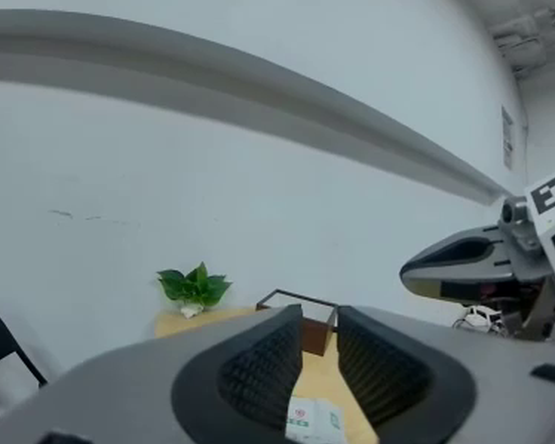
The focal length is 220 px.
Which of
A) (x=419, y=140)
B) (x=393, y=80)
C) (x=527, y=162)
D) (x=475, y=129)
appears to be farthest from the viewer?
(x=527, y=162)

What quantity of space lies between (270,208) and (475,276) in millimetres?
672

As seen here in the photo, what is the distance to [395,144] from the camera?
95.6 cm

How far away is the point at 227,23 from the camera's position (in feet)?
1.593

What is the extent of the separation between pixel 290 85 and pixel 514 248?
730mm

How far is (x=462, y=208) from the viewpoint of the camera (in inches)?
49.80

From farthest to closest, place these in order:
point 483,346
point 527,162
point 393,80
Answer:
point 527,162, point 393,80, point 483,346

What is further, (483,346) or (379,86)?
(379,86)

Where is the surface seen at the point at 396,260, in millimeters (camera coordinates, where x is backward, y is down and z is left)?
(-1041, 212, -602)

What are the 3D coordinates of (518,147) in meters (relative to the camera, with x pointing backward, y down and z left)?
(-1.506, -0.760, -2.625)

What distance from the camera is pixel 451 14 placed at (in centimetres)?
90.5

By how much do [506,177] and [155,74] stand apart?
2.538 meters

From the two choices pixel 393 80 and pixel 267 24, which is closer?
pixel 267 24

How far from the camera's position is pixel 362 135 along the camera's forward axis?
0.879 metres

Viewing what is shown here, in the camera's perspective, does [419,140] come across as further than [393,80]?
Yes

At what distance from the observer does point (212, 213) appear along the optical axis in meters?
0.714

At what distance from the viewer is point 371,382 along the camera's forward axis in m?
0.085

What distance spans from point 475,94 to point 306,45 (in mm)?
1422

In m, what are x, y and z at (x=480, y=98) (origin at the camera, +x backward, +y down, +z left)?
(-1.065, -0.886, -1.455)

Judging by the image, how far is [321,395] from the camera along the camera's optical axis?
40.9 centimetres

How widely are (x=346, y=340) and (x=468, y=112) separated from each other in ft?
5.347

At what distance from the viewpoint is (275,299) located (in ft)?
2.257

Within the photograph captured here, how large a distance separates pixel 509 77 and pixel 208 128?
326.0 cm
